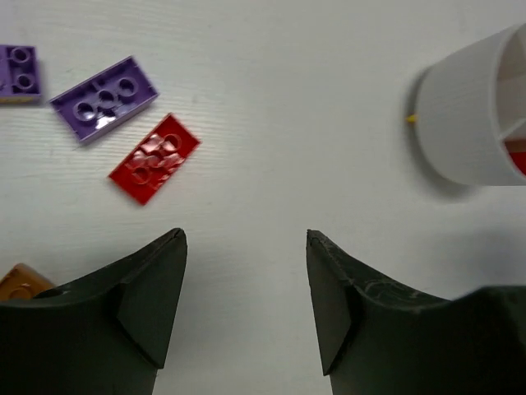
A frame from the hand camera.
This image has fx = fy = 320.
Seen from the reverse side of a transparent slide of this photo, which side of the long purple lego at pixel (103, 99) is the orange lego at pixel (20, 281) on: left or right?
Right.
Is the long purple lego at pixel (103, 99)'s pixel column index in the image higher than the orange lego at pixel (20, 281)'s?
Yes.
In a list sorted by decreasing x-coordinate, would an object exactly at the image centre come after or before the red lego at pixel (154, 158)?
Before.
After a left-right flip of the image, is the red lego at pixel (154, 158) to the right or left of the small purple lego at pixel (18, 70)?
Left.
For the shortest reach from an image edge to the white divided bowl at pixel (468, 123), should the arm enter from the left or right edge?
Right.
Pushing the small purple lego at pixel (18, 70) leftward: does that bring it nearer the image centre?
No.
